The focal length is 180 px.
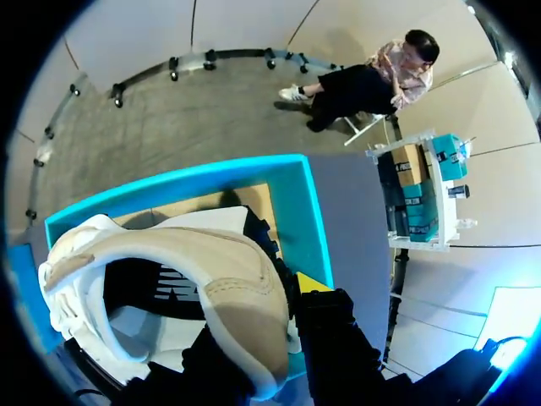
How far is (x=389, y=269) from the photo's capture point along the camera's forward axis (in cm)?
43.8

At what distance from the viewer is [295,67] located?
1306mm

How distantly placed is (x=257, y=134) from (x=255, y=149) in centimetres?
11.1

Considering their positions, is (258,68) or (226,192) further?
(258,68)

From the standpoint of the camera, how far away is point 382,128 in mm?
1666

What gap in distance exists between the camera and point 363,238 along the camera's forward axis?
40.3cm

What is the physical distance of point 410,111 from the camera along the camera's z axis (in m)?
1.44

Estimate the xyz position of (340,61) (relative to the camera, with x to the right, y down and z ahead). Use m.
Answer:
(0.609, -1.553, 1.335)

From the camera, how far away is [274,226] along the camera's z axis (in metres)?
0.31

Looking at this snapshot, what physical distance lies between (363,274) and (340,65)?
204.0 centimetres

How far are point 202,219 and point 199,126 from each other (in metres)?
1.14

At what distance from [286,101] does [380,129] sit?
3.793ft

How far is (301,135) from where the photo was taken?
125.9cm

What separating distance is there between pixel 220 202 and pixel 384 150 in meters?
1.35

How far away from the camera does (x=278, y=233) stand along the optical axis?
12.31 inches

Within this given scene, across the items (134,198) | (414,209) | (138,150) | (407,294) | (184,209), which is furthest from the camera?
(407,294)

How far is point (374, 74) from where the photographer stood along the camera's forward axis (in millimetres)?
696

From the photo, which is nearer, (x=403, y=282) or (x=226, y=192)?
(x=226, y=192)

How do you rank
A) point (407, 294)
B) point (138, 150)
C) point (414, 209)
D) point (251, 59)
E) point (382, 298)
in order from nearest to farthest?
1. point (382, 298)
2. point (138, 150)
3. point (414, 209)
4. point (251, 59)
5. point (407, 294)

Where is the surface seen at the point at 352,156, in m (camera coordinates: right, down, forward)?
(0.173, -0.127, 0.408)

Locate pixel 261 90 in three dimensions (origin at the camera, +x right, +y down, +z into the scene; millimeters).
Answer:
(-165, -922, 1167)

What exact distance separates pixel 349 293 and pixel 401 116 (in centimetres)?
219.9

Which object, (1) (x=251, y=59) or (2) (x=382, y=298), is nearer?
(2) (x=382, y=298)
